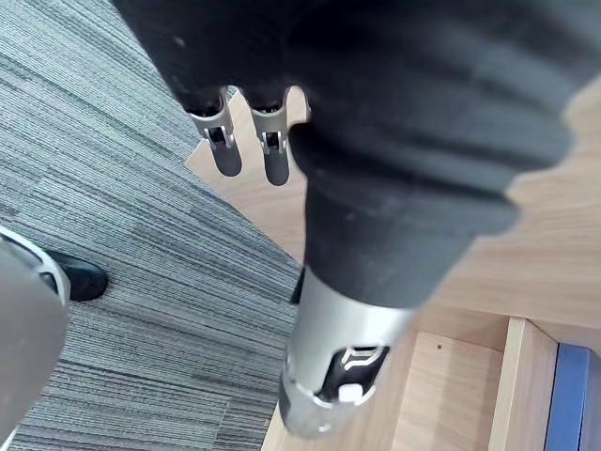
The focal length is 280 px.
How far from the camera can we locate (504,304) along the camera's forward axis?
358 mm

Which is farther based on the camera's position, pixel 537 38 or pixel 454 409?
pixel 454 409

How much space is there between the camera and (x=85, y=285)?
458 millimetres

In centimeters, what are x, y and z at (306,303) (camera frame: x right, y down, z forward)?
(-0.1, 1.6, 6.5)

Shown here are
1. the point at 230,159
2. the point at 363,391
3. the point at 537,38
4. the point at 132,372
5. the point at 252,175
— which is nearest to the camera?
the point at 537,38

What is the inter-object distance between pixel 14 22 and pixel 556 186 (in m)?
0.75

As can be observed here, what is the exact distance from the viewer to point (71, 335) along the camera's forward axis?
1.530 feet

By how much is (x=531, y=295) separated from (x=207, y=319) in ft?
1.77

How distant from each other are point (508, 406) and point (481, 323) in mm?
150

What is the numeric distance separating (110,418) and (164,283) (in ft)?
0.79

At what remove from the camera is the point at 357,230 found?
4.5cm

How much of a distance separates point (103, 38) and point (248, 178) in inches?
15.13

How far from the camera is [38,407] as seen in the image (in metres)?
0.44

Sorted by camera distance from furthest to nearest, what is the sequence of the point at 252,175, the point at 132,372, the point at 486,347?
1. the point at 486,347
2. the point at 132,372
3. the point at 252,175

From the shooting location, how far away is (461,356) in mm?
692

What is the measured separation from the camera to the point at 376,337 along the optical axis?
61 millimetres

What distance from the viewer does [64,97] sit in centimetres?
47.3

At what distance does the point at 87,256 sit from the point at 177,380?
0.917 ft

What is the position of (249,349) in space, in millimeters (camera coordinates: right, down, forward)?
(-133, 260, 628)

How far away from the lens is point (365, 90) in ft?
0.11

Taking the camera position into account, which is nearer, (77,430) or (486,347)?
(77,430)

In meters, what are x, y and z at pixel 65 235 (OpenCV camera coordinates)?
(-0.403, 0.005, 0.469)
